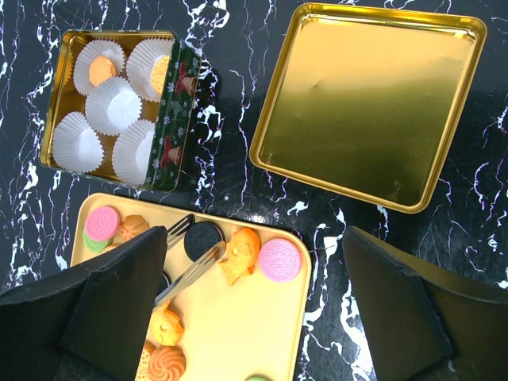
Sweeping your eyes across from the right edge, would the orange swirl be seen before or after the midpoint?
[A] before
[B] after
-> [B]
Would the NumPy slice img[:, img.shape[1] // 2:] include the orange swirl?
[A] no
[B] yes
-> [A]
